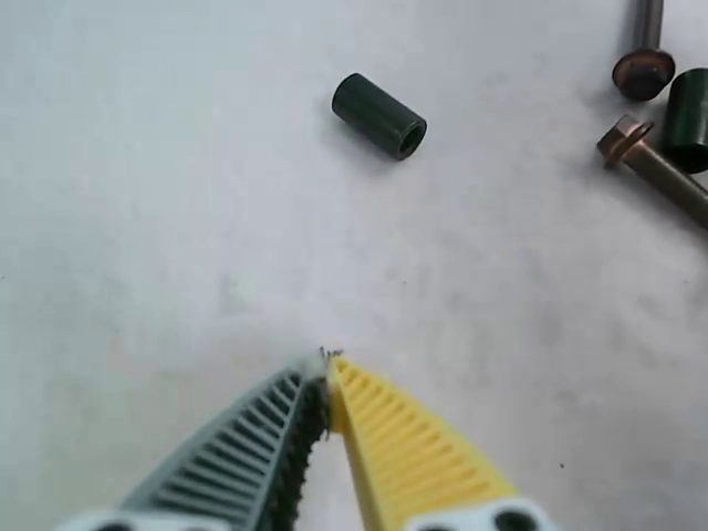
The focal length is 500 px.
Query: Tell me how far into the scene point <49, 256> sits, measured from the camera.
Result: 7.7in
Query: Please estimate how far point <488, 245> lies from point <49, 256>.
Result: 6.7in
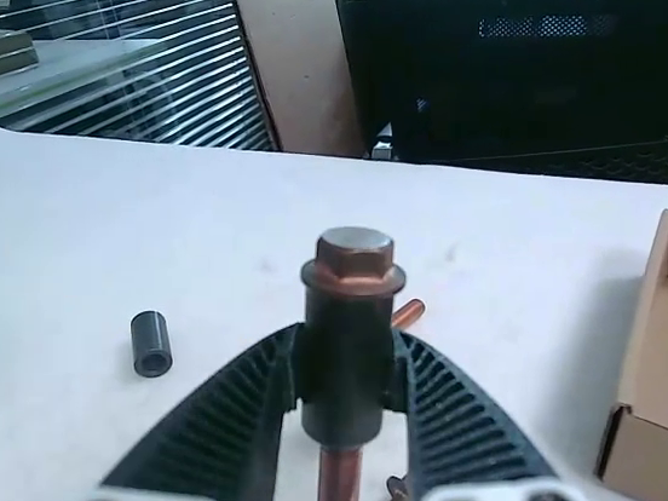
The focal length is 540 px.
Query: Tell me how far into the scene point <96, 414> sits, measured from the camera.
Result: 10.2in
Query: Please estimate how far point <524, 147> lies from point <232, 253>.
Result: 21.8in
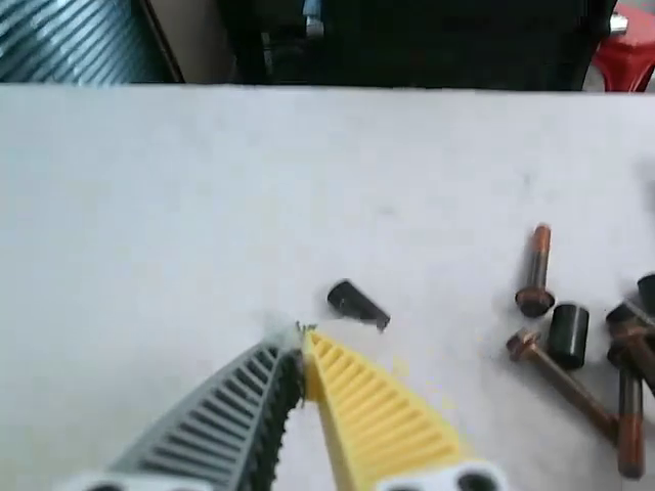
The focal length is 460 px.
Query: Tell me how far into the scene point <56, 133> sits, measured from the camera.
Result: 16.5in
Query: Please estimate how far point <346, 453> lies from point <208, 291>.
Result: 8.6in
